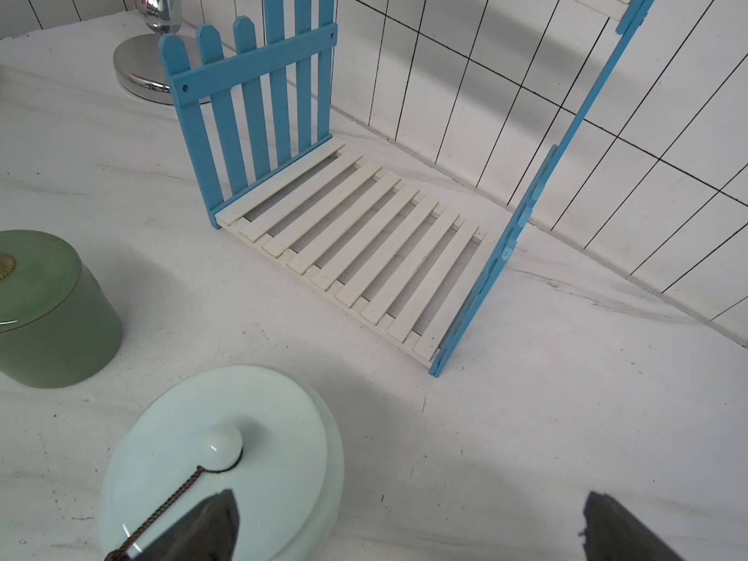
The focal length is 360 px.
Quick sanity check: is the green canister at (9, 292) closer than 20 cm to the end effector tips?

Nope.

